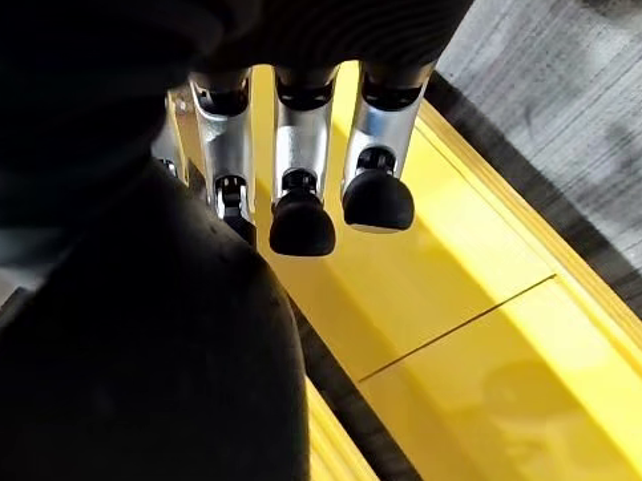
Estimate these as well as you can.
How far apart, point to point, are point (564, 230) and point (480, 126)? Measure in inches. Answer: approximately 8.1 inches
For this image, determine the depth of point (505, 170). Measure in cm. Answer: approximately 72.5 centimetres
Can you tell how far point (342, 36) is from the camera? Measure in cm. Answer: approximately 8.4 centimetres
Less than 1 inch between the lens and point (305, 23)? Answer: no
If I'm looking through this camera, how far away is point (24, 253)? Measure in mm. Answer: approximately 57 millimetres
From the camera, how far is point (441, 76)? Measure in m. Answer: approximately 0.740 metres
